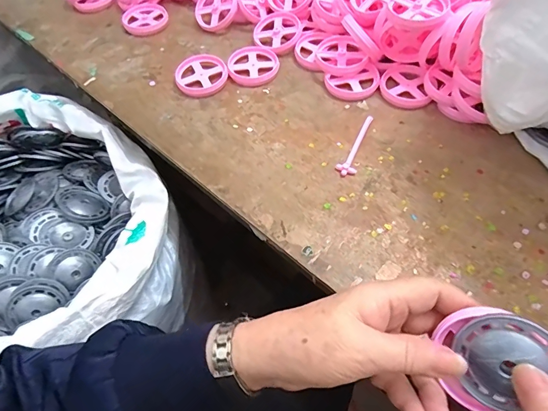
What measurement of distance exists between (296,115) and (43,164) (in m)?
0.384

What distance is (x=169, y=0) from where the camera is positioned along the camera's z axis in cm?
58.0

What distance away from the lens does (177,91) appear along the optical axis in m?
0.463

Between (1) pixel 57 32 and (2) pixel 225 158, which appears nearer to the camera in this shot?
(2) pixel 225 158

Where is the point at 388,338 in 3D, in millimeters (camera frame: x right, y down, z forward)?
(66, 77, 217)

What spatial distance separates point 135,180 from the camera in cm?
45.6

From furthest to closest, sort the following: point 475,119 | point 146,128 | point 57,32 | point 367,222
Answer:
1. point 57,32
2. point 146,128
3. point 475,119
4. point 367,222

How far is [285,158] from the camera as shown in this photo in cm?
40.0

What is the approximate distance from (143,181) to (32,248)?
0.145 metres

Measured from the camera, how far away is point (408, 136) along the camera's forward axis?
0.408 m

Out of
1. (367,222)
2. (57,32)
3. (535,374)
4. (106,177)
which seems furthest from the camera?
(57,32)

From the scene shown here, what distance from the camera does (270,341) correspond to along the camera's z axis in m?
0.226

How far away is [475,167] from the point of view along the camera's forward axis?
15.00 inches

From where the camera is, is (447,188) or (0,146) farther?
(0,146)

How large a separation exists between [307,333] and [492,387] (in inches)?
4.45

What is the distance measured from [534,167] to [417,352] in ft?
0.869

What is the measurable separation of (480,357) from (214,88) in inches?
15.32

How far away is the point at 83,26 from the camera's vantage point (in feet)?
1.863

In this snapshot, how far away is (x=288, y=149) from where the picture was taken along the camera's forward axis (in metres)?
0.407

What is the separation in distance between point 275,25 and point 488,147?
313 millimetres

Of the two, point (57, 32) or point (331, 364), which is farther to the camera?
point (57, 32)

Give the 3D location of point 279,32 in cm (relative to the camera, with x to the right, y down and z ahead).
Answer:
(0.8, -23.2, 50.1)

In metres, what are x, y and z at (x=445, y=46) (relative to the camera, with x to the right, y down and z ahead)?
(0.182, -0.169, 0.397)
